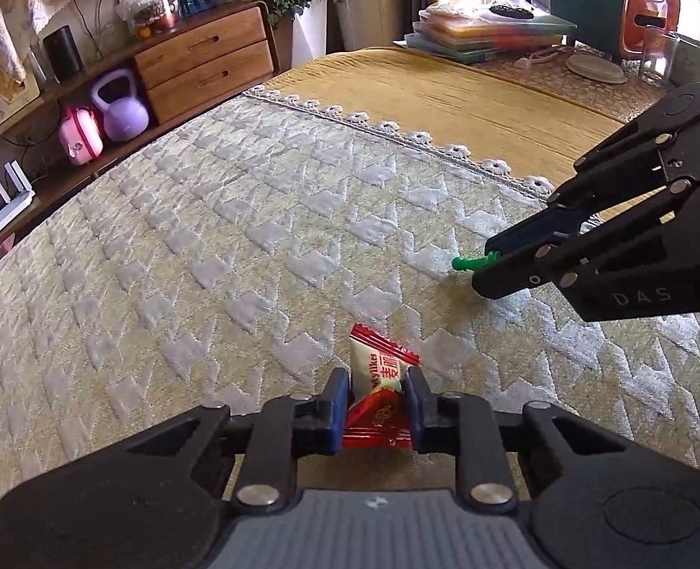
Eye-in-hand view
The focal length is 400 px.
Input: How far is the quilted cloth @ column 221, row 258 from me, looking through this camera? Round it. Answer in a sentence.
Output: The image puts the quilted cloth @ column 221, row 258 at a depth of 0.24 m.
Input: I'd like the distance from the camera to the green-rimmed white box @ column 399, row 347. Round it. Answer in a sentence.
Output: This image doesn't seem to have a green-rimmed white box in it.
